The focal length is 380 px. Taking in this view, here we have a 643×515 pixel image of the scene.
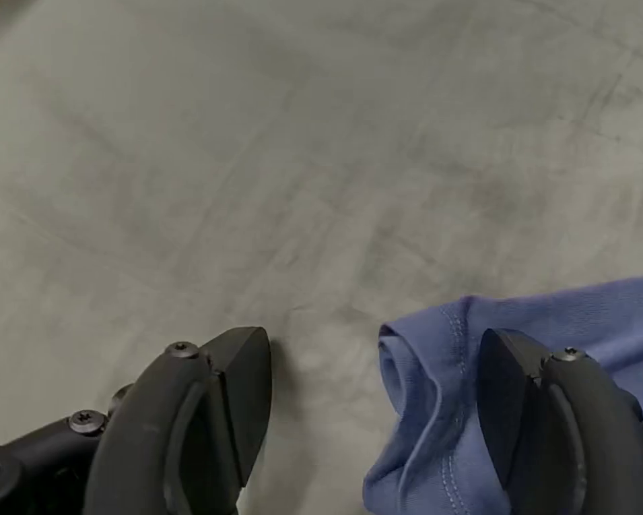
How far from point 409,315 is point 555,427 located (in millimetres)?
49

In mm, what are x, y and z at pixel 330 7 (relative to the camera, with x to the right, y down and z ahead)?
(1, -103, 136)

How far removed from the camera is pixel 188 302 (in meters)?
0.11

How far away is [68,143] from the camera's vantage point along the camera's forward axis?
0.13 m

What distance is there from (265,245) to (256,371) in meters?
0.04

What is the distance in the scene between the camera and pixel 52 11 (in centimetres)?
15.7

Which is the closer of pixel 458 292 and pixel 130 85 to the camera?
pixel 458 292

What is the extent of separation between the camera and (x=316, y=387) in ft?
0.35

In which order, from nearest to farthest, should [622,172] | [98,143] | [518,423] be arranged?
1. [518,423]
2. [622,172]
3. [98,143]

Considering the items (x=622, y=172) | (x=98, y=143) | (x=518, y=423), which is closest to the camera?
(x=518, y=423)

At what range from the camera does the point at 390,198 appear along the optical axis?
0.12m

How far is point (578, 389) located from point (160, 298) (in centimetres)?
11.6

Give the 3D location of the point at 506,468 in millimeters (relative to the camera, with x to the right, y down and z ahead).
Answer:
(48, 63, 92)

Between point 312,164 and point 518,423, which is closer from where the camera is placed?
point 518,423

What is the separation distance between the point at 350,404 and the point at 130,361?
0.220ft

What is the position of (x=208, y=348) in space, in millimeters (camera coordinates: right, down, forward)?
(-34, 28, 112)

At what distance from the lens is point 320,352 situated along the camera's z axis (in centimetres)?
10.8

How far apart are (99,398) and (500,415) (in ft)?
0.40

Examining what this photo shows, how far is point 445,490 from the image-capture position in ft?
0.36

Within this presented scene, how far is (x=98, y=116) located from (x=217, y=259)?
0.271 ft

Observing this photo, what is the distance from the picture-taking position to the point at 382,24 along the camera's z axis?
0.432 ft

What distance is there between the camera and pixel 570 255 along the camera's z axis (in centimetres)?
10.6

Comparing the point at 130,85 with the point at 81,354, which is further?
the point at 130,85
